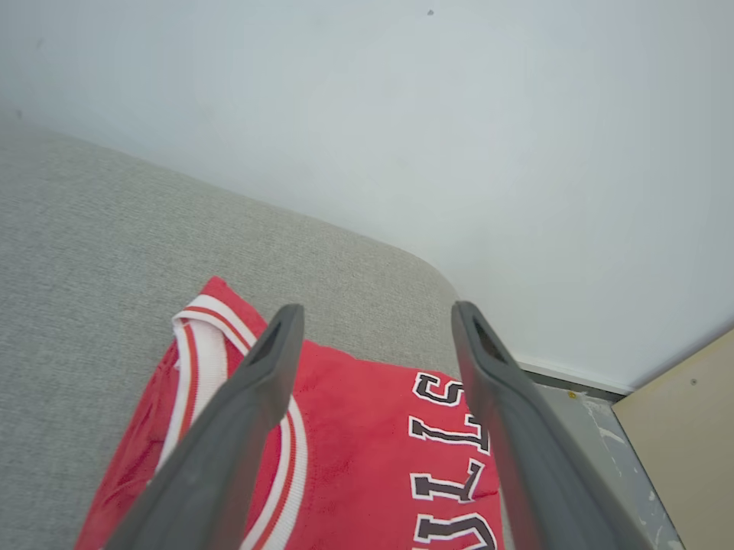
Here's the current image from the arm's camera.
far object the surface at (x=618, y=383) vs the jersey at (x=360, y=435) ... the surface at (x=618, y=383)
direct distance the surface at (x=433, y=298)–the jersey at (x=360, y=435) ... 21.8 cm
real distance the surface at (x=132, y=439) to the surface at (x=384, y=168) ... 43.3 cm
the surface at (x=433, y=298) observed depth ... 38.8 cm
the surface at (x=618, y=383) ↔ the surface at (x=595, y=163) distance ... 63.8 cm
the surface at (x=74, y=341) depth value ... 19.0 cm
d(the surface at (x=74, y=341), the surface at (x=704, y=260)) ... 88.1 cm
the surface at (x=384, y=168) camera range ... 51.7 cm
